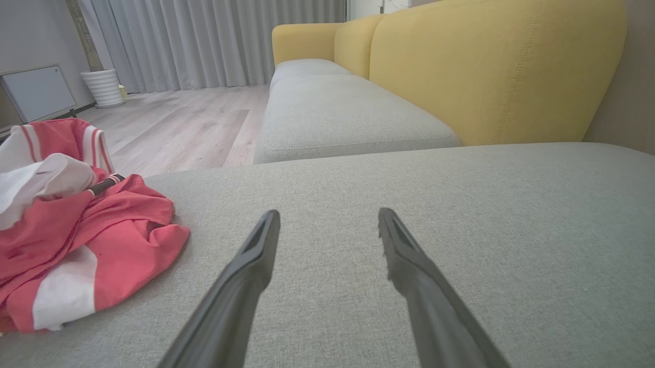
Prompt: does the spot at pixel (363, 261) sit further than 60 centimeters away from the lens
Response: no

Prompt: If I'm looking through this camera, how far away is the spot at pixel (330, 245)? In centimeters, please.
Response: 25.7 centimeters

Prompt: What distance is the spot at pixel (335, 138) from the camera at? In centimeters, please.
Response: 62.9 centimeters

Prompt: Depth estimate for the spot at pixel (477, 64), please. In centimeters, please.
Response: 64.0 centimeters

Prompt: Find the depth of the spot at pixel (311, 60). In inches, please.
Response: 92.1 inches

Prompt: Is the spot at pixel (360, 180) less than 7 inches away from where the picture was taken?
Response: no

